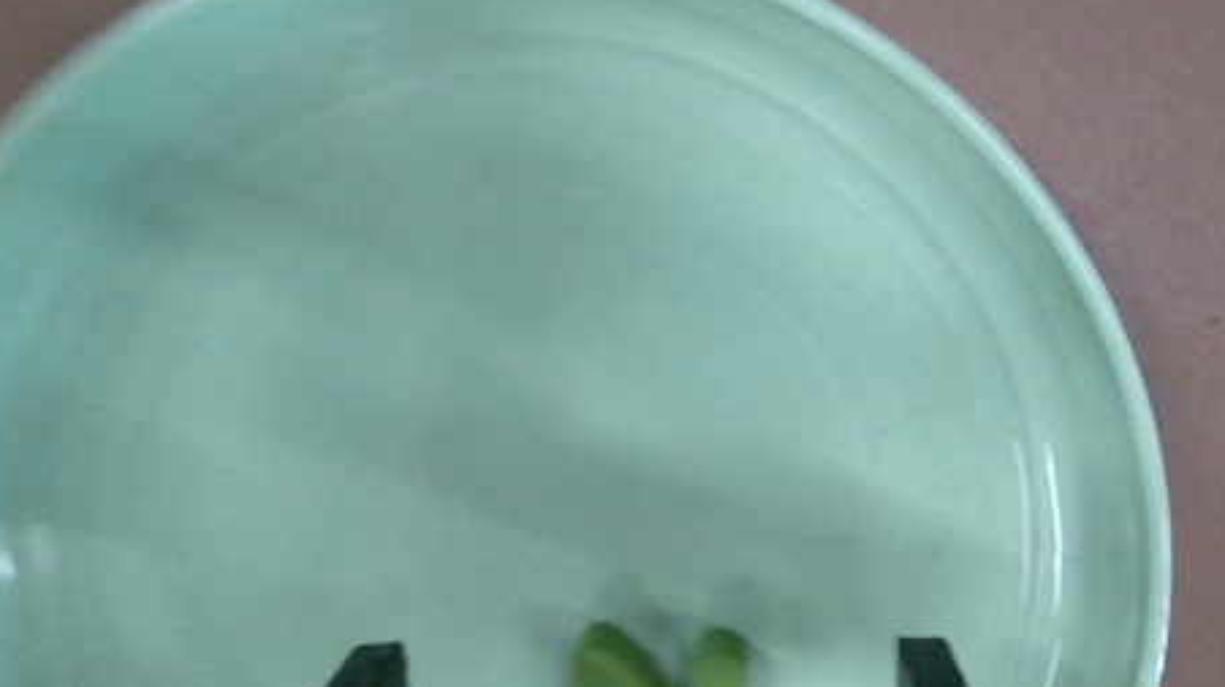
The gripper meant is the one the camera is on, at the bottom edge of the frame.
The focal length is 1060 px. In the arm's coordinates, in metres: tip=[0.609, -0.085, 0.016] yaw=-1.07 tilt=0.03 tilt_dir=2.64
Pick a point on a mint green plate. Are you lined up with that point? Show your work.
Mint green plate: pixel (525, 319)
Spot straight below the gripper: (658, 636)
Error right in the picture ≈ -0.021 m
Error up in the picture ≈ 0.055 m
Picture right, in the arm's axes = (cos(yaw), sin(yaw)) = (cos(-1.07), sin(-1.07)) = (0.480, -0.877)
Picture up, in the arm's axes = (-sin(yaw), cos(yaw)) = (0.877, 0.480)
Move = error right × picture right + error up × picture up = -0.021 × (0.480, -0.877) + 0.055 × (0.877, 0.480) = (0.038, 0.045) m
Target = tip + move = (0.609, -0.085) + (0.038, 0.045) = (0.647, -0.040) m
Length of the move = √(0.038² + 0.045²) = 0.059 m
Lined up (within 0.02 m)? 0.059 ≥ 0.02, so no
